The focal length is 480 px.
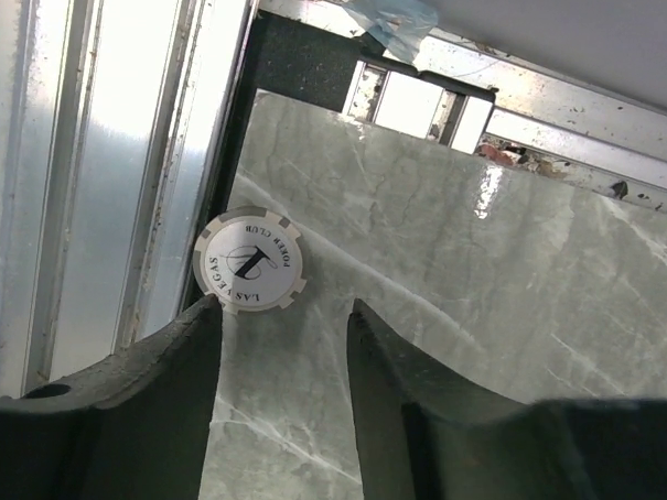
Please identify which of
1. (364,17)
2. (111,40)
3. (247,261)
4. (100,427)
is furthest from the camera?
(364,17)

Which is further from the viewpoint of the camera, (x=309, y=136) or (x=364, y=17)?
(x=364, y=17)

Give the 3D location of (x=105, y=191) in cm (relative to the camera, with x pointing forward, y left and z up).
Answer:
(15.1, 7.5, 1.9)

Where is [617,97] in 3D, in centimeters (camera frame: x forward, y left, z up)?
(21.3, -12.3, 6.6)

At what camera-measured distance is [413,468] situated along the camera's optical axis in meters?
0.066

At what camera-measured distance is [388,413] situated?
83mm

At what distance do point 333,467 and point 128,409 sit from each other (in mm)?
152

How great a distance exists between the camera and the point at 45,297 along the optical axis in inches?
6.33

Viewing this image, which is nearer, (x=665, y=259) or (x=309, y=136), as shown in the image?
(x=309, y=136)

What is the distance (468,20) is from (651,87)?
0.260ft

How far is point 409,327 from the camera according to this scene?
18.0 centimetres

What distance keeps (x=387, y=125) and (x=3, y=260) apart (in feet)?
0.461

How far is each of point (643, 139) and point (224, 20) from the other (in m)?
0.186

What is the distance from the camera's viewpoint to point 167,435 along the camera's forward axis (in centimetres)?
8.6

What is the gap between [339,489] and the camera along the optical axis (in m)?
0.203

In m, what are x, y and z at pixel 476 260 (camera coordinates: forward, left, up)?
(0.174, -0.051, -0.004)

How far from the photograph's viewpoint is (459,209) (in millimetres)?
167

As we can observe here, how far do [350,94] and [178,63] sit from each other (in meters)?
0.059

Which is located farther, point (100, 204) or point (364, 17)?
point (364, 17)

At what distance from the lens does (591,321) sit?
0.613 feet

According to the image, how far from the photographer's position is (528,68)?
0.202m

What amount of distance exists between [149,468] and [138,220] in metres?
0.098

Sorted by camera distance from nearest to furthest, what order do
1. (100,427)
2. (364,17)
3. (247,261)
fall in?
(100,427)
(247,261)
(364,17)
